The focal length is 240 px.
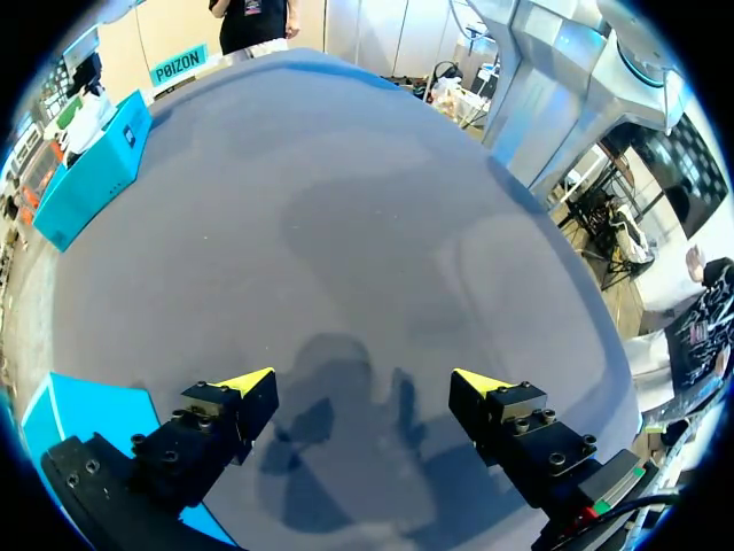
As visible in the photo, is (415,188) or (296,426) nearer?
(296,426)

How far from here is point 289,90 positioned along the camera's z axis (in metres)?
0.423

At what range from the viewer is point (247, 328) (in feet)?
0.708

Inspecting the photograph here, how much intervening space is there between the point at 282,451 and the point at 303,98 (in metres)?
0.601

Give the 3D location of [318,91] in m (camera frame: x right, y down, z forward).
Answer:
(-0.107, -0.434, 0.422)

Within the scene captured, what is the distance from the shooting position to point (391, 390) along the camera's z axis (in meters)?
0.207

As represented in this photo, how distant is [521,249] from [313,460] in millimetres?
357

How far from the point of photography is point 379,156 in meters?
0.329

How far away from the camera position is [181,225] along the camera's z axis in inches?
10.04

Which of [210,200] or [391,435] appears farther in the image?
[210,200]

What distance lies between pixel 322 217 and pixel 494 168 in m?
0.321

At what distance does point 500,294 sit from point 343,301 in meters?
0.184

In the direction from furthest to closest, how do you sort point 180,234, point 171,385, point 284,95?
point 284,95 → point 180,234 → point 171,385

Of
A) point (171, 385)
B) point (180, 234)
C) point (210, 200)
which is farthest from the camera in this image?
point (210, 200)

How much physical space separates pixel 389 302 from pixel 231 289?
0.167 metres

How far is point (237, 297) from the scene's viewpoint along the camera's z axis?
0.745 ft

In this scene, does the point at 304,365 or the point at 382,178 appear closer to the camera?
the point at 304,365

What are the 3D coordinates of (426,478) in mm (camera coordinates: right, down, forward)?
(59, 190, 172)

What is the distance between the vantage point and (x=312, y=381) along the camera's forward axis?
204mm

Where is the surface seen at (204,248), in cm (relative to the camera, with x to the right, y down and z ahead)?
(-19.3, -3.9, 24.5)

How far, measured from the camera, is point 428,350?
0.738 ft

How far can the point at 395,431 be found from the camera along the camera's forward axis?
192 millimetres

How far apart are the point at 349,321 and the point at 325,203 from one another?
5.82 inches
